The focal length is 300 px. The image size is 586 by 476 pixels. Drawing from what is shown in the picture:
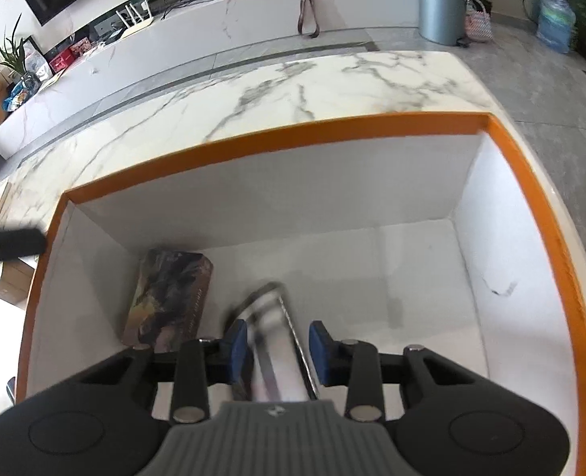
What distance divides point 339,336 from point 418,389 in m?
0.130

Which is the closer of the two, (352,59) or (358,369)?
(358,369)

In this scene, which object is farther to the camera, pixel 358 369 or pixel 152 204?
pixel 152 204

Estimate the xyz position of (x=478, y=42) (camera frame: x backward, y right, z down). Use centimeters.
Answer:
(-112.6, 100.5, -108.5)

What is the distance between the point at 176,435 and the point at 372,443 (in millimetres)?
38

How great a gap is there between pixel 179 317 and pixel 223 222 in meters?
0.079

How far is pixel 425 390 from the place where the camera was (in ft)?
0.205

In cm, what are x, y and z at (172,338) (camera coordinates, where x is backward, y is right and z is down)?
(-19.8, -8.9, 7.3)

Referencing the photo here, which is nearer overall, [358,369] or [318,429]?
[318,429]

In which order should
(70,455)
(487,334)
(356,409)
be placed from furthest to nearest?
(487,334) > (356,409) > (70,455)

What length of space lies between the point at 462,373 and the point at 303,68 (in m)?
0.423

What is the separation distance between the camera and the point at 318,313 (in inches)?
8.04

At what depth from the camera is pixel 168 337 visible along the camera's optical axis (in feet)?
0.651

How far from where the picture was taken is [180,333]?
0.653 feet

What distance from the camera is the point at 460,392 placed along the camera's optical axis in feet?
0.188

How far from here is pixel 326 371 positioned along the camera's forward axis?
0.090 metres

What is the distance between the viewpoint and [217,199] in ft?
0.664

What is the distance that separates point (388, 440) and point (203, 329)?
0.191 meters

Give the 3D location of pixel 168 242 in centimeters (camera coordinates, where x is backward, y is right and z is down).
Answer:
(-24.2, -10.7, 0.2)

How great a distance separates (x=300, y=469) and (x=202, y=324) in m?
0.192

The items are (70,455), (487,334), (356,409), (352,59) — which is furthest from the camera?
(352,59)

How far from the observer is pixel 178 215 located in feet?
0.706

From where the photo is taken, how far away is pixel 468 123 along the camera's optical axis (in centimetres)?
15.3
